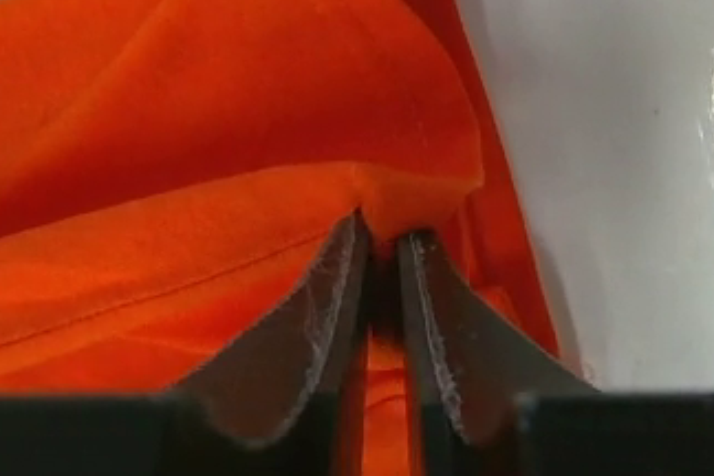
- So is the orange cloth at x=58, y=186 left of the fingers, or right of them?
- Should be left.
- What forward advance puts the fingertips level with the orange cloth at x=58, y=186? Report lengths in mm.
- About 41 millimeters along the axis.
